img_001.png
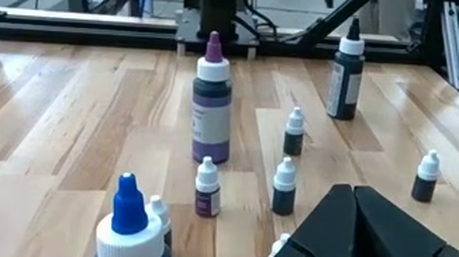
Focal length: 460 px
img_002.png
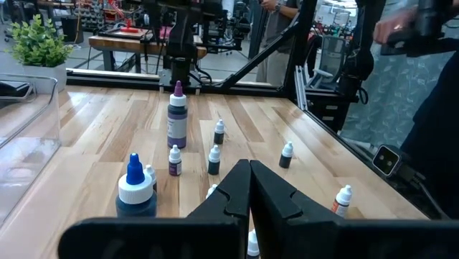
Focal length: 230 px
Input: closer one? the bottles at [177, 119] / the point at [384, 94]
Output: The bottles at [177, 119] is closer to the camera.
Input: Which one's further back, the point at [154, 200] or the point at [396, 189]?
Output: The point at [396, 189] is farther.
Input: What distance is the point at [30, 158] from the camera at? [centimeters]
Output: It's about 35.0 cm away.
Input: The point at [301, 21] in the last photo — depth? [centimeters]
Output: 70.4 cm.
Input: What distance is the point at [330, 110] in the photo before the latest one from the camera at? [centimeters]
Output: Somewhere near 54.4 cm.
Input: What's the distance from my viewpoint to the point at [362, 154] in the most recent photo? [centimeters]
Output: 48.8 cm, roughly.
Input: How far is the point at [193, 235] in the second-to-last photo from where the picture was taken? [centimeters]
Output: Close to 35.0 cm.
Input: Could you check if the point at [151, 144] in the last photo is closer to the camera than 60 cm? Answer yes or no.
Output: Yes.
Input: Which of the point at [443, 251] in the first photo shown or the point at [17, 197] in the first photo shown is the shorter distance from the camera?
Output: The point at [443, 251] in the first photo shown sits closer.
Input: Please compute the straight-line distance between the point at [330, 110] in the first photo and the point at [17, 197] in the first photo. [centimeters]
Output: About 33.2 cm apart.
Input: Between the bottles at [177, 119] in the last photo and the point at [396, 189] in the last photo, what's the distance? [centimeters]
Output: 39.6 cm
